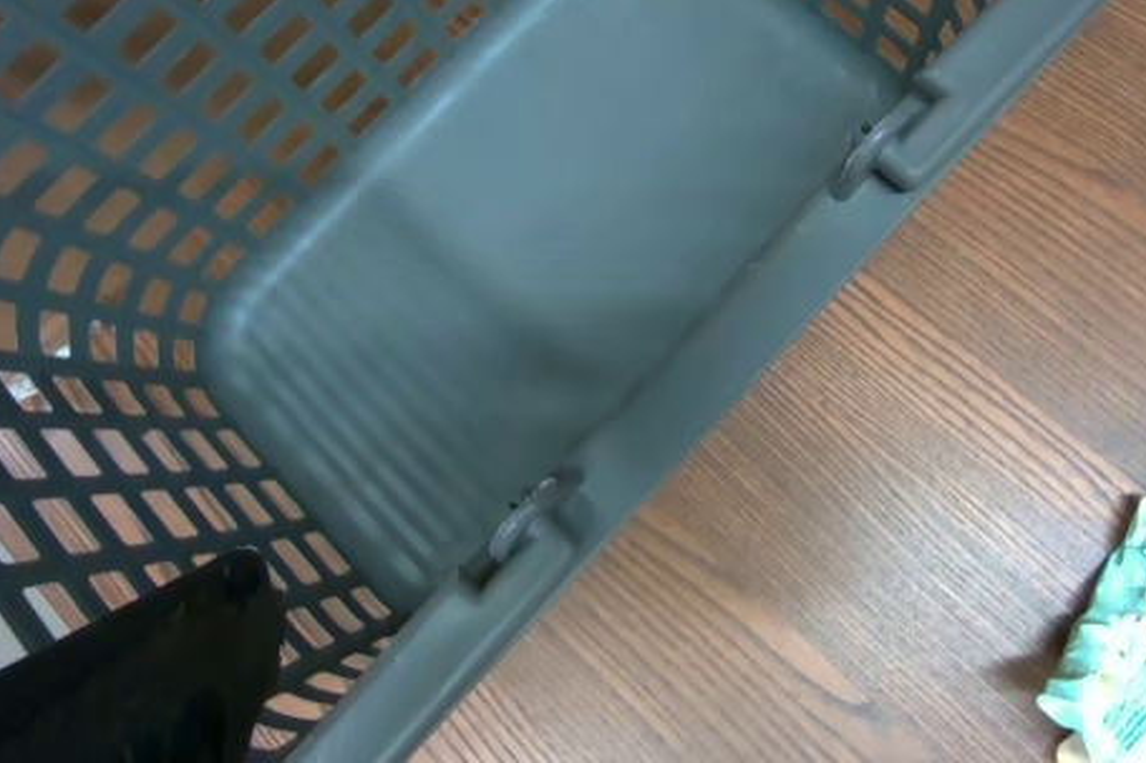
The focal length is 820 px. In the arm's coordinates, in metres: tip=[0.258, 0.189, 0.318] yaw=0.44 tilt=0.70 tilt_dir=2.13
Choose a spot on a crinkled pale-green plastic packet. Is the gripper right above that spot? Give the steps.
Crinkled pale-green plastic packet: at (1101, 698)
Where the gripper would land: (747, 534)
Error right in the picture ≈ 0.150 m
Error up in the picture ≈ -0.066 m
Picture right, in the arm's axes = (cos(yaw), sin(yaw)) = (cos(0.44), sin(0.44)) = (0.905, 0.426)
Picture up, in the arm's axes = (-sin(yaw), cos(yaw)) = (-0.426, 0.905)
Move = error right × picture right + error up × picture up = 0.150 × (0.905, 0.426) + (-0.066) × (-0.426, 0.905) = (0.164, 0.004) m
New position = tip + move = (0.258, 0.189) + (0.164, 0.004) = (0.422, 0.193) m
Distance to move = √(0.164² + 0.004²) = 0.164 m
Lined up (within 0.02 m)? 0.164 ≥ 0.02, so no
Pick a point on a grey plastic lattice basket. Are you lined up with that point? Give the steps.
Grey plastic lattice basket: at (542, 99)
Where the gripper would land: (747, 534)
Error right in the picture ≈ -0.108 m
Error up in the picture ≈ 0.230 m
Picture right, in the arm's axes = (cos(yaw), sin(yaw)) = (cos(0.44), sin(0.44)) = (0.905, 0.426)
Picture up, in the arm's axes = (-sin(yaw), cos(yaw)) = (-0.426, 0.905)
Move = error right × picture right + error up × picture up = -0.108 × (0.905, 0.426) + 0.230 × (-0.426, 0.905) = (-0.196, 0.162) m
New position = tip + move = (0.258, 0.189) + (-0.196, 0.162) = (0.062, 0.351) m
Distance to move = √((-0.196)² + 0.162²) = 0.254 m
Lined up (within 0.02 m)? 0.254 ≥ 0.02, so no
